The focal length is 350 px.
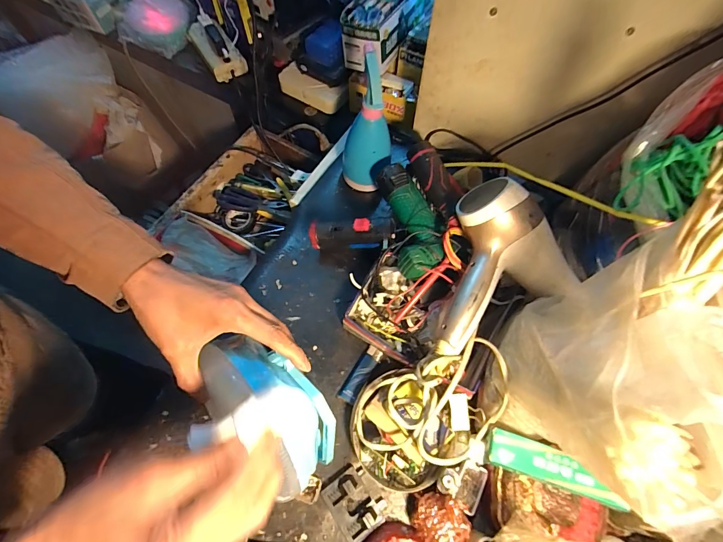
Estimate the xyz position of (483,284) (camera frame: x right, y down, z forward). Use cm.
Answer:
(14.2, 1.6, 40.4)

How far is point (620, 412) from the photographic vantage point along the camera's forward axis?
211mm

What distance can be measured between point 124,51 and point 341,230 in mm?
828

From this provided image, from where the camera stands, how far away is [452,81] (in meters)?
0.49

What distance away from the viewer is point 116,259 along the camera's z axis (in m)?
0.29

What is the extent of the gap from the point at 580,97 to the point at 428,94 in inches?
8.04

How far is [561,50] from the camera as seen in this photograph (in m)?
0.43

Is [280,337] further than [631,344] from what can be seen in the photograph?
Yes

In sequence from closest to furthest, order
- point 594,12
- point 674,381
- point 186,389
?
point 674,381 < point 186,389 < point 594,12

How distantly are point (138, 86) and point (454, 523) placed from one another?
1188mm

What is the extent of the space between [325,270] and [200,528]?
0.38 m

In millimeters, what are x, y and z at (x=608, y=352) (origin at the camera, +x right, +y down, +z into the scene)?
(169, 56, 238)

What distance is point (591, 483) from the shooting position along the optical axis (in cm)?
36.2

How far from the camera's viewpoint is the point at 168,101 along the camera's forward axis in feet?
3.09

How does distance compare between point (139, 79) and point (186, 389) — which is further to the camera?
point (139, 79)

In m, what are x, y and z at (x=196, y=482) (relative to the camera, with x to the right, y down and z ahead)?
(-0.112, 0.143, 0.236)

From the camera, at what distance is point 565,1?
39.0cm

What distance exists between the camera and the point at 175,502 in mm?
229

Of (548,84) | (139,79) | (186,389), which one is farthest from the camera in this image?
(139,79)

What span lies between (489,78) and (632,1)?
0.16 meters

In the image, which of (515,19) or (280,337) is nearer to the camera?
(280,337)

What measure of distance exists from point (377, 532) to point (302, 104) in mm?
738

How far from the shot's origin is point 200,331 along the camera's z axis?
0.31m
